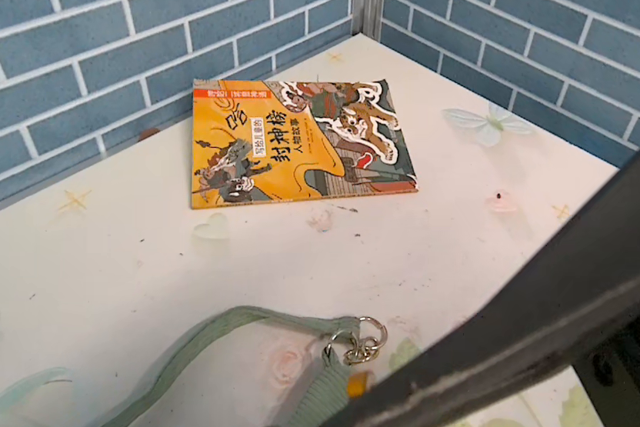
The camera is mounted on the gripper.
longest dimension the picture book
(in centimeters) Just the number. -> 22.2
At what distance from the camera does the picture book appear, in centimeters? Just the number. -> 55.2
